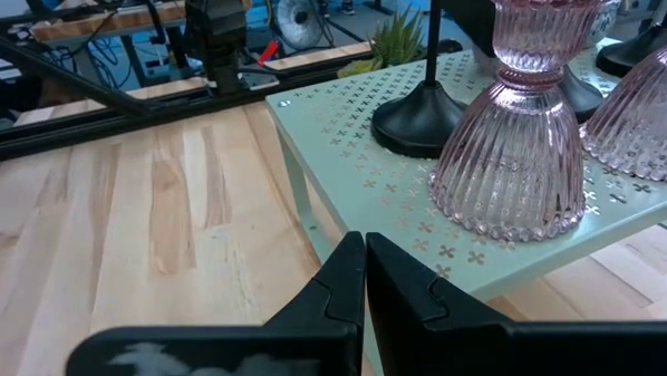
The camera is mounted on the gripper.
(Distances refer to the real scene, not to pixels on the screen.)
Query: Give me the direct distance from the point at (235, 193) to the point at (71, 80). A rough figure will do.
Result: 310 mm
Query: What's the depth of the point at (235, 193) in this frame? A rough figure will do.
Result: Looks like 419 mm.
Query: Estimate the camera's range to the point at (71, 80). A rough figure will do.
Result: Estimated at 506 mm.
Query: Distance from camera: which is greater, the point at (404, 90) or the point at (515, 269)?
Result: The point at (404, 90), it's more distant.
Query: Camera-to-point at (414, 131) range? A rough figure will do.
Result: The point at (414, 131) sits about 207 mm away.
